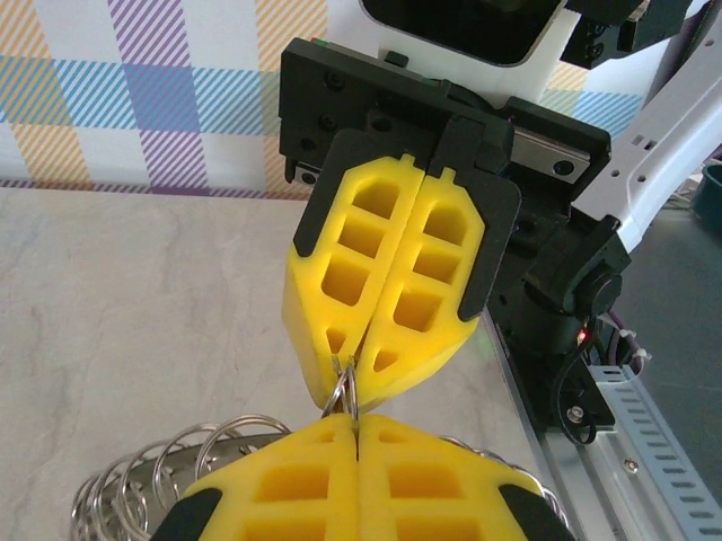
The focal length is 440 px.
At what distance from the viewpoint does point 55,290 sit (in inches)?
18.11

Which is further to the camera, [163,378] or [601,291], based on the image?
[163,378]

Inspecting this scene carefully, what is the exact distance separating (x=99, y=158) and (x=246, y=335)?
1.368 feet

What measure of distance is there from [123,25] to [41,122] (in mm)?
192

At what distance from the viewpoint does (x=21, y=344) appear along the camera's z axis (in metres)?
0.400

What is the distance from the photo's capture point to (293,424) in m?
0.356

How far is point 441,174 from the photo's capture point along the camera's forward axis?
11.7 centimetres

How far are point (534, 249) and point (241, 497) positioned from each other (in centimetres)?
13.2

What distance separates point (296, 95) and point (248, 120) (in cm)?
52.5

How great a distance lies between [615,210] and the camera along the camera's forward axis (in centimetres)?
32.2

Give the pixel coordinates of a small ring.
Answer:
(351,397)

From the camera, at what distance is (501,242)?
114 mm

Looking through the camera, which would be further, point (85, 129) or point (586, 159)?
point (85, 129)

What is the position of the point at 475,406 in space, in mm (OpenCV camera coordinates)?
(104, 116, 381)

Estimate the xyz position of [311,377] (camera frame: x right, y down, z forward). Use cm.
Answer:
(-1.1, 2.6, 11.2)

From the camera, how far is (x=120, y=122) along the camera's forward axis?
2.023 feet

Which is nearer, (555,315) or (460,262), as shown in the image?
(460,262)

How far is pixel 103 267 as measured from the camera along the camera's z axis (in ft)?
1.619
